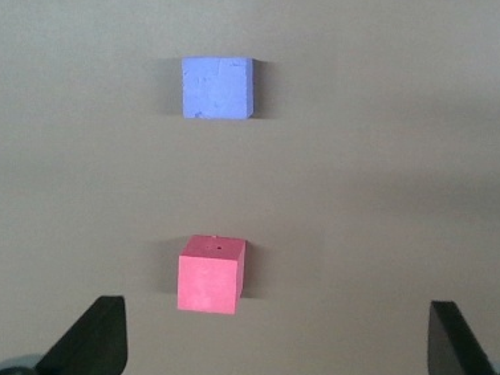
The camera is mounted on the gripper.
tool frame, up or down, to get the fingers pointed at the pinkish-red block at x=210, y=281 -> Down
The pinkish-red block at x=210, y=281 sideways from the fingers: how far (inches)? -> Left 3.6 in
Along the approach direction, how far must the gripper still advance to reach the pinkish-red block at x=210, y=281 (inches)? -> 13.8 in
